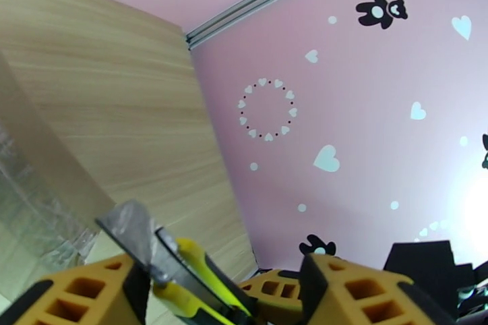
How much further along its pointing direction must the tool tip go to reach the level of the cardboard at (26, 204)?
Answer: 2.2in.
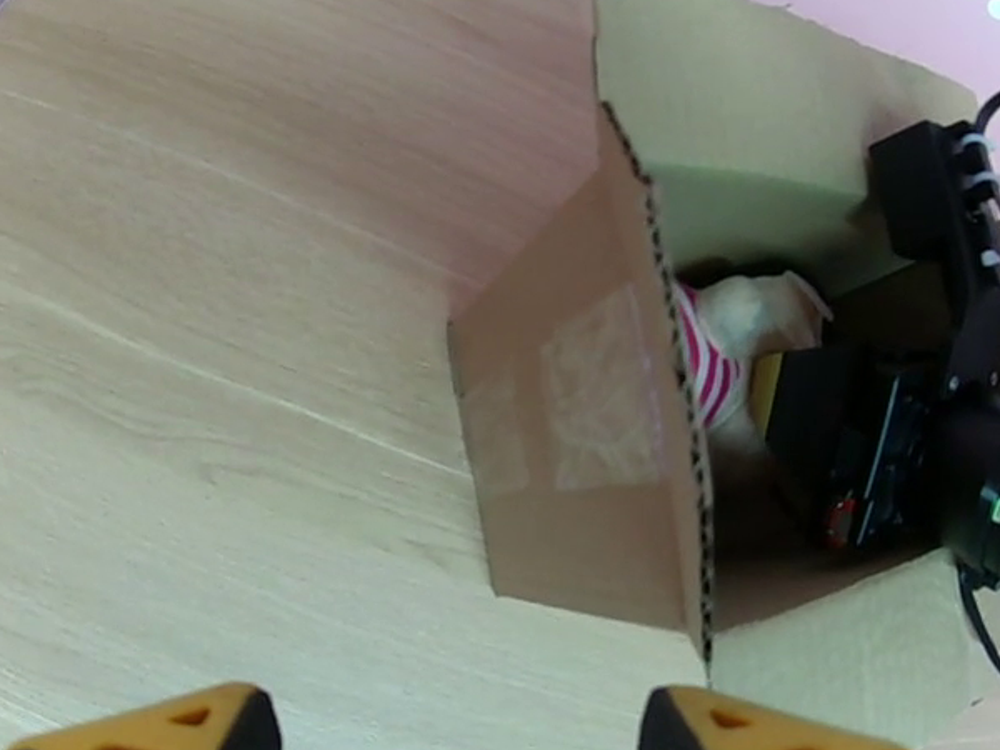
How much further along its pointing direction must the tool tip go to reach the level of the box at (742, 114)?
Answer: 6.0in.
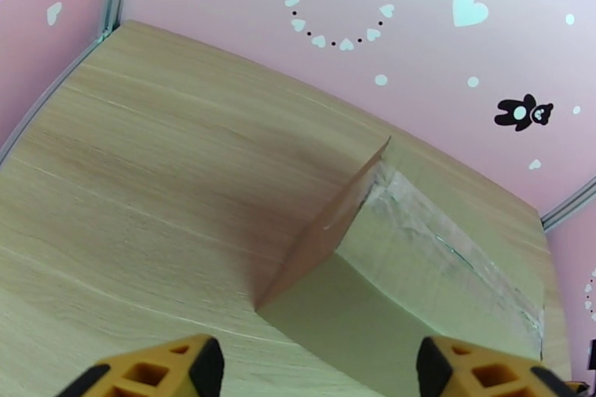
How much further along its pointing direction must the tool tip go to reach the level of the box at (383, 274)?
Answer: 3.5in.
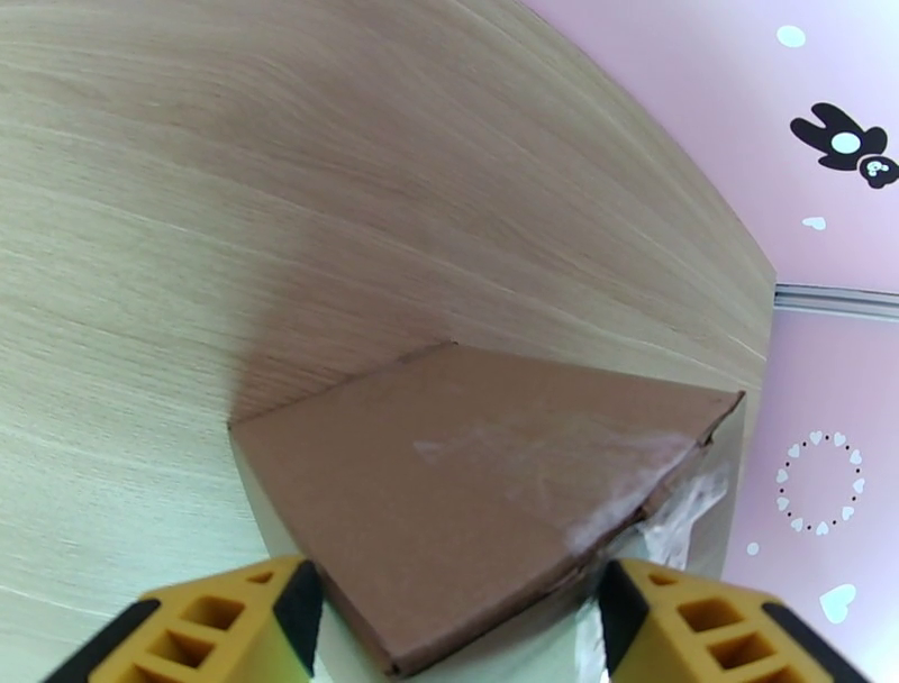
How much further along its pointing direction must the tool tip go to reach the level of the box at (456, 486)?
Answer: 1.1in.
